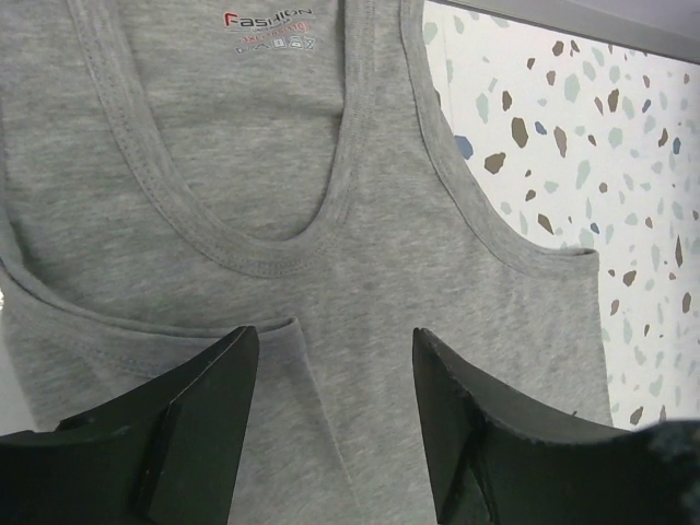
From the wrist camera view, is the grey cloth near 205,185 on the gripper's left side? Yep.
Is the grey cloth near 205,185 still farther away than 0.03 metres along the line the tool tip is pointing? Yep.
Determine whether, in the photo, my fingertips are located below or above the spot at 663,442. Above.
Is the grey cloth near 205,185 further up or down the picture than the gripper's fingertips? Up.
